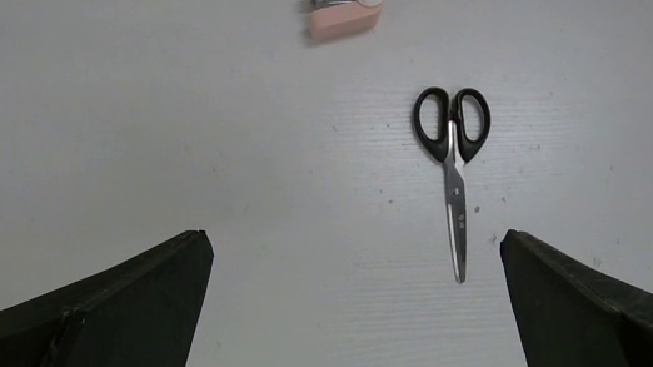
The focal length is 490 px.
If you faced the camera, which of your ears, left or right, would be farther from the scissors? right
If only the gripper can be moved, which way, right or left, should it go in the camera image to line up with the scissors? right
